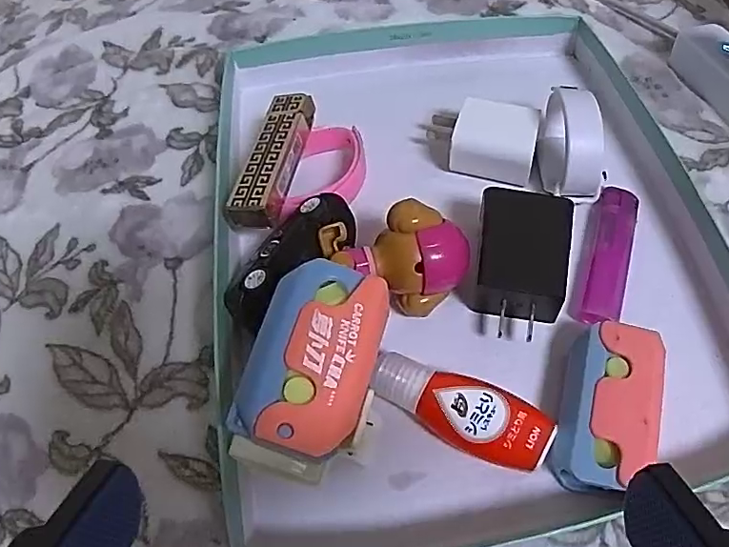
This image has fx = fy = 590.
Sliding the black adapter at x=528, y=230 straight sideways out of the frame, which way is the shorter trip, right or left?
right
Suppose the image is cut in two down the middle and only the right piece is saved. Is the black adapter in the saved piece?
yes
